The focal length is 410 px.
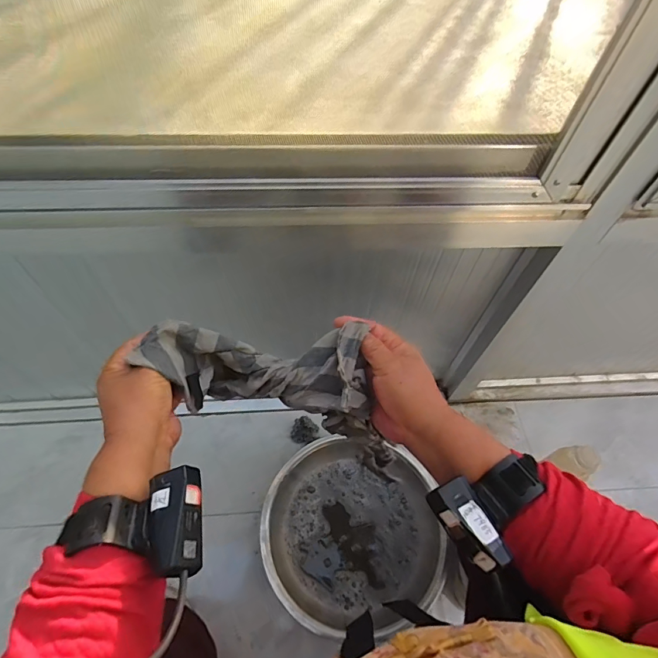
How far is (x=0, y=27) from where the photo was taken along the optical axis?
1.869 m

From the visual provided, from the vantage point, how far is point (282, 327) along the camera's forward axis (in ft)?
2.324

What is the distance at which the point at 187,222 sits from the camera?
18.60 inches

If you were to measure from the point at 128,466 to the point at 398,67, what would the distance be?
195.8cm

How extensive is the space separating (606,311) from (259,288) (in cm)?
92.5

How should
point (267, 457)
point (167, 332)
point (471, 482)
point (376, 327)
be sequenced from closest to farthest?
point (471, 482) → point (167, 332) → point (376, 327) → point (267, 457)

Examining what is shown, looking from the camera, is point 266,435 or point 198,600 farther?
point 266,435

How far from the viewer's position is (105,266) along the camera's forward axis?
0.597 metres

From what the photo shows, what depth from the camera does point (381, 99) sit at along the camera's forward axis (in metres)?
1.623

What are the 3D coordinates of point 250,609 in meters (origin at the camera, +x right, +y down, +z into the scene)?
(-0.144, 0.512, 0.744)

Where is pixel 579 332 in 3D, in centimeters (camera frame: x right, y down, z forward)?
(58.0, 0.9, 94.4)

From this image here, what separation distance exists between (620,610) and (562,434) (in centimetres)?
74.6

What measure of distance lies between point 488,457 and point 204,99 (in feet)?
6.461

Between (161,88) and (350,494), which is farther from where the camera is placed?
(161,88)

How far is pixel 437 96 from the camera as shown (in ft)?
5.941

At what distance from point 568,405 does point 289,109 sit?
1473mm

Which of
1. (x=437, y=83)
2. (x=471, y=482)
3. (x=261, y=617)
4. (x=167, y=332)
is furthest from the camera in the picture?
(x=437, y=83)

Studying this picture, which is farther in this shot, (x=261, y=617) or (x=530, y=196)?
(x=261, y=617)

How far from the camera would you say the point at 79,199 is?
0.418 meters

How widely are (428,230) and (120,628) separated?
19.97 inches

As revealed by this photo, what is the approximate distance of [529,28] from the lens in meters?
2.141

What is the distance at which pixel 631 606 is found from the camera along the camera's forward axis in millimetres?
275

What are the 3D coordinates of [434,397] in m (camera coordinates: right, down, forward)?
(0.094, 0.061, 0.363)
